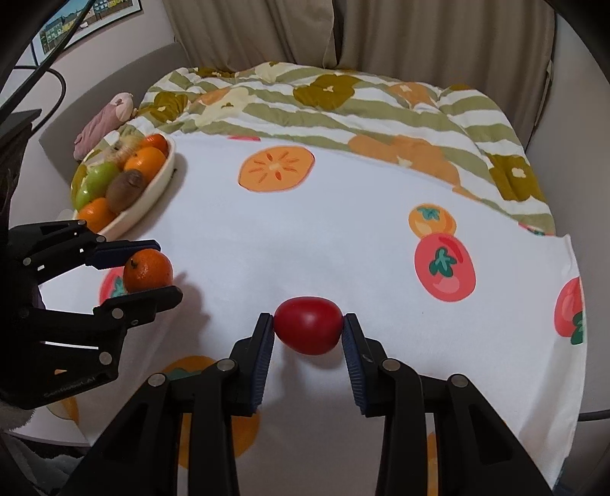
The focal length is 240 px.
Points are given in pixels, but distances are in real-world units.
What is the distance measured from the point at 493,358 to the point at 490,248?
0.10 m

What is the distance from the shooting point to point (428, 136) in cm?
50.5

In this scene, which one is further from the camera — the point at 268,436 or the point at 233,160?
the point at 233,160

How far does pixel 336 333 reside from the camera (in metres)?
0.11

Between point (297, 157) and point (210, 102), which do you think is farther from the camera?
point (210, 102)

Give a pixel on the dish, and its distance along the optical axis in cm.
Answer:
(160, 182), 21.8 cm

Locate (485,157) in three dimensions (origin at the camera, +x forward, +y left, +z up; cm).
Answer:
(46.3, -50.5, 29.3)

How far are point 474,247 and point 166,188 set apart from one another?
34.5 cm

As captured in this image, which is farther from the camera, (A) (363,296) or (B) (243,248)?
(B) (243,248)

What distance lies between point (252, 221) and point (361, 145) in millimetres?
440

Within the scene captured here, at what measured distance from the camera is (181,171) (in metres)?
0.27

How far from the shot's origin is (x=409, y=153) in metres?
0.49

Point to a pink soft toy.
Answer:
[102, 126]

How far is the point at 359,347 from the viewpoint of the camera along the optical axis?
3.46 inches

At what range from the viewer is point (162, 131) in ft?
2.43

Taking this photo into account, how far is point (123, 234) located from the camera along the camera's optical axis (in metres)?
0.22

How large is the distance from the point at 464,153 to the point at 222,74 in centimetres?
140.5

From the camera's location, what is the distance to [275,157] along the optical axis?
0.25 metres

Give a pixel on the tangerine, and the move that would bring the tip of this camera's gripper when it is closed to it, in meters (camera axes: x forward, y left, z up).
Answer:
(148,270), offset (-0.006, 0.098, 0.031)

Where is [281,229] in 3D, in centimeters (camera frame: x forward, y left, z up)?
(19.7, 2.0, 2.7)

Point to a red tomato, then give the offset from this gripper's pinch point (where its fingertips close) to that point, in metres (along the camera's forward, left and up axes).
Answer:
(307, 329), offset (-0.022, 0.000, 0.004)
